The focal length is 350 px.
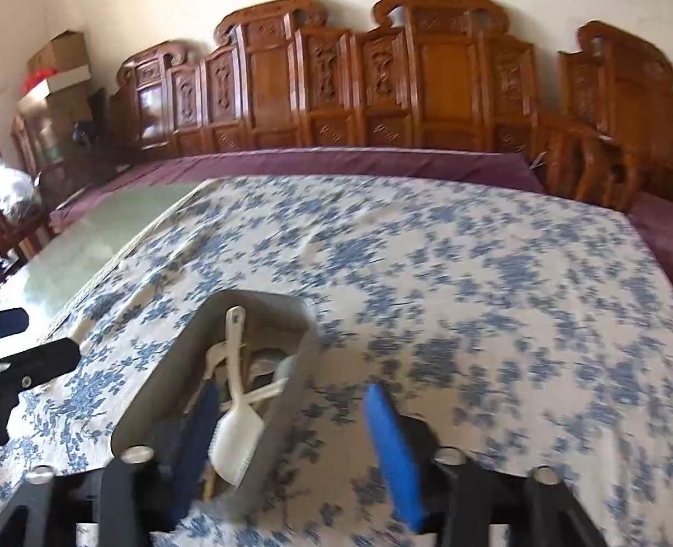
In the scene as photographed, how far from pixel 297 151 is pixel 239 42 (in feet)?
1.988

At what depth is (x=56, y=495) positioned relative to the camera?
0.163ft

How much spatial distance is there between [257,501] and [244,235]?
41.8 cm

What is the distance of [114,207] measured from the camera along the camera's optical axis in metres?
0.787

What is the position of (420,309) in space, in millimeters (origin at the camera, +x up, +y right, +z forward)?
(-39, 96, 380)

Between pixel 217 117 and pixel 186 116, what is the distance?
0.189 metres

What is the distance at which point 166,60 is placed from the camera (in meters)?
1.329

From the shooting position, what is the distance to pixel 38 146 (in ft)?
4.179

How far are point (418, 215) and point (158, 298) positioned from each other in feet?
1.391

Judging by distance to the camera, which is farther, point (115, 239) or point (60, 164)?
point (60, 164)

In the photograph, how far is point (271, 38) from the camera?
3.888 ft

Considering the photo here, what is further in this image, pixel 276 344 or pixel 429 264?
pixel 429 264

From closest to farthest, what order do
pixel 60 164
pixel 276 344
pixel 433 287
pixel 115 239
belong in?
1. pixel 276 344
2. pixel 433 287
3. pixel 115 239
4. pixel 60 164

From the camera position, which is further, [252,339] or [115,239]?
[115,239]

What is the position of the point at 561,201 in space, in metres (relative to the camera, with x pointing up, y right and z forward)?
(0.157, 0.466, 0.590)

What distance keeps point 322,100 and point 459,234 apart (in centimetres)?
100.4

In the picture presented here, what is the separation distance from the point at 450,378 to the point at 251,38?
1.500 meters

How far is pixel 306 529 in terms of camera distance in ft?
0.655

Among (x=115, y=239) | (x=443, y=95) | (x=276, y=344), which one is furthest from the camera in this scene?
(x=443, y=95)

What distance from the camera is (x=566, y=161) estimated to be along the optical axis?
2.458ft

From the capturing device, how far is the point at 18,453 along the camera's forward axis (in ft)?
0.735

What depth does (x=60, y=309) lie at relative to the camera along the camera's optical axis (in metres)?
0.440

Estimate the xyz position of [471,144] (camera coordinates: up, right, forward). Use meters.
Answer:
(0.484, 0.511, 1.152)
